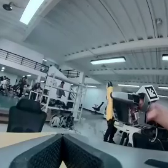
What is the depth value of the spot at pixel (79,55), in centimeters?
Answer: The spot at pixel (79,55) sits about 335.0 centimeters away.
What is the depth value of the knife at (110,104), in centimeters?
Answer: The knife at (110,104) sits about 31.5 centimeters away.
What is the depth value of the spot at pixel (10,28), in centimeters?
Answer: The spot at pixel (10,28) sits about 203.4 centimeters away.
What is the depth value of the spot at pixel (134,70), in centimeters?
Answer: The spot at pixel (134,70) sits about 388.9 centimeters away.
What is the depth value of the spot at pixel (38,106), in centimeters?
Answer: The spot at pixel (38,106) sits about 111.1 centimeters away.
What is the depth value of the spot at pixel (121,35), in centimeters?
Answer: The spot at pixel (121,35) sits about 220.6 centimeters away.
